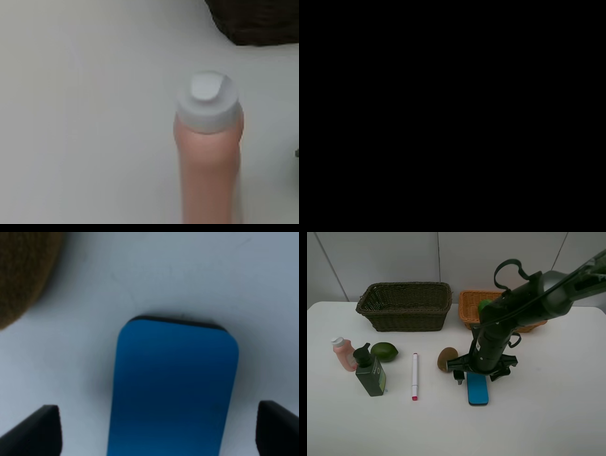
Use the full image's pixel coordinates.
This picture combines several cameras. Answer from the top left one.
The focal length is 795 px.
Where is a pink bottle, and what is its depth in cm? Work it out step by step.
Position in the image: (211, 170)
Opposite edges: (179, 167), (240, 167)
Size in the image = 240 - 179 = 61 px
Actual size ≈ 3.0 cm
Distance = focal length × actual size / size in the image = 795 × 3.0 / 61 = 39.1 cm
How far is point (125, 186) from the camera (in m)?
0.470
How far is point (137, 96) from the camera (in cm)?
51.5
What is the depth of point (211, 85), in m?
0.354
